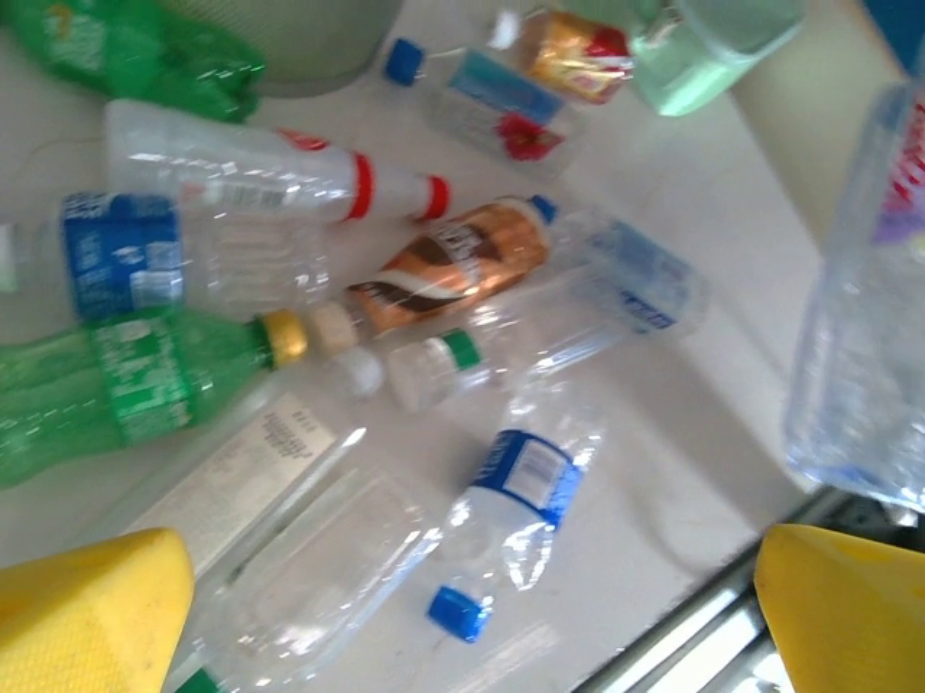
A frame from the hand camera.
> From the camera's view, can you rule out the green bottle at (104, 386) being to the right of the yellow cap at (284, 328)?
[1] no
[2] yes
[2] yes
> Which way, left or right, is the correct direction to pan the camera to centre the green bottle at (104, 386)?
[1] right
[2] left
[2] left
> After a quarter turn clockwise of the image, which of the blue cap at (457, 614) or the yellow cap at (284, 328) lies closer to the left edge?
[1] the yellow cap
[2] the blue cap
[2] the blue cap
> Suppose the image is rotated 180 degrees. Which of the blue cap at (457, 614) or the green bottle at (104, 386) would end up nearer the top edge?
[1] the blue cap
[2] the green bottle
[1] the blue cap
